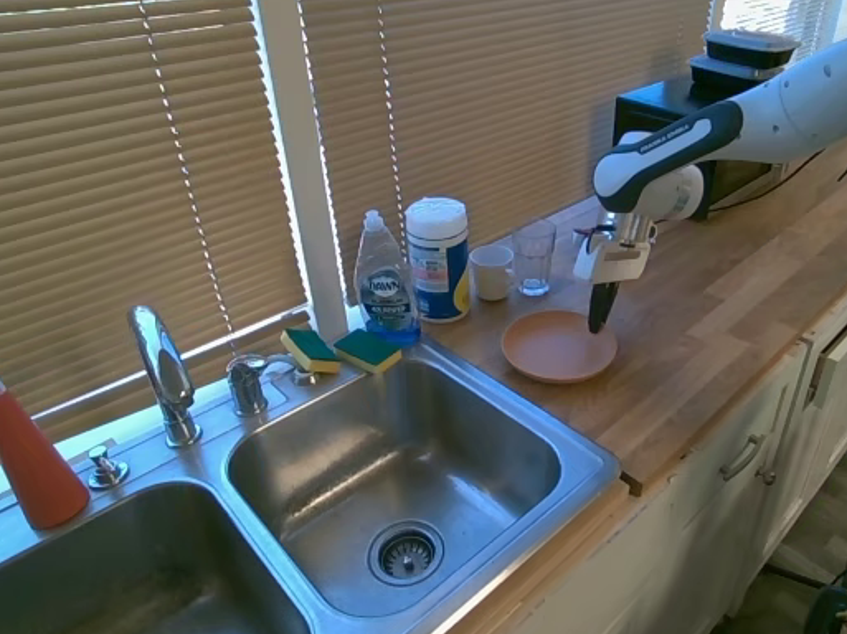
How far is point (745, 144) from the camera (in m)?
0.837
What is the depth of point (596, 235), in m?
1.067
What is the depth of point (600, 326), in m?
1.161
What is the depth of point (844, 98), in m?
0.746
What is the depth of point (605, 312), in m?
1.166
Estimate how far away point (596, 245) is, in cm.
105.9
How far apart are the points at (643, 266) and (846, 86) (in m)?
0.519
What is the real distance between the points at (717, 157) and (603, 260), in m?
0.273
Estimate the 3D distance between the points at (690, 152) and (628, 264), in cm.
32.2
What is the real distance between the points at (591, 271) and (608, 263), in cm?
5.0
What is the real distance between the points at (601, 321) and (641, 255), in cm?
14.2
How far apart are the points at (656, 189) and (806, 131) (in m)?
0.226
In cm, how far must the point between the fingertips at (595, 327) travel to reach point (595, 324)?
1.8
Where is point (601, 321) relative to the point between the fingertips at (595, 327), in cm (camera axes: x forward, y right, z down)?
-1.4, 0.9, -1.3
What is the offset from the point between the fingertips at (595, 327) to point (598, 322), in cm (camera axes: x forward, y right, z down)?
-2.1, 0.2, -1.0
